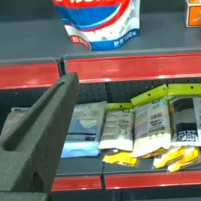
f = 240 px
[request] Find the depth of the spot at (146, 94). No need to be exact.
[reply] 32 in
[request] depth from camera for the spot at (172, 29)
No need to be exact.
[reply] 17 in
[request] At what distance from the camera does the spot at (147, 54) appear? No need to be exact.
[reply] 15 in
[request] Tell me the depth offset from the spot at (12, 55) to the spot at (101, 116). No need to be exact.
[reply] 15 in
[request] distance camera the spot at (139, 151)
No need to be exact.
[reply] 28 in
